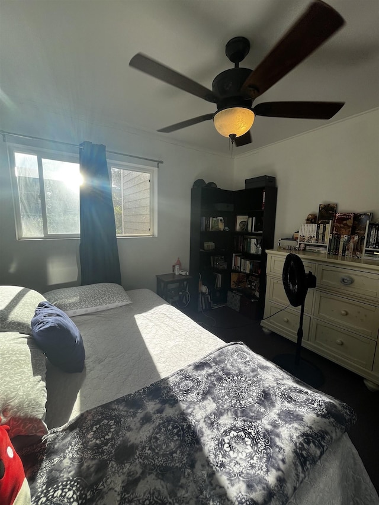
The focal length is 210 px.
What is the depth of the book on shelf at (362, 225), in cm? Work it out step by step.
Edge pixels: (361, 212), (361, 235)
Real size: about 23.7 cm
Size in pixels = 235 - 212 = 23 px
Depth = focal length * real size / size in pixels = 210 * 23.7 / 23 = 216.4 cm
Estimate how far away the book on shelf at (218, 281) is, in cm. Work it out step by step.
Edge pixels: (218, 273), (217, 289)
Real size: about 26.2 cm
Size in pixels = sqrt((218 - 217)^2 + (289 - 273)^2) = 16 px
Depth = focal length * real size / size in pixels = 210 * 26.2 / 16 = 343.9 cm
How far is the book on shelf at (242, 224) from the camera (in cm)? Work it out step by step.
Edge pixels: (242, 215), (242, 231)
Real size: about 25.8 cm
Size in pixels = 231 - 215 = 16 px
Depth = focal length * real size / size in pixels = 210 * 25.8 / 16 = 338.6 cm
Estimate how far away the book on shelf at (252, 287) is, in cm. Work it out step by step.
Edge pixels: (253, 276), (252, 294)
Real size: about 29.0 cm
Size in pixels = sqrt((253 - 252)^2 + (294 - 276)^2) = 18 px
Depth = focal length * real size / size in pixels = 210 * 29.0 / 18 = 338.3 cm
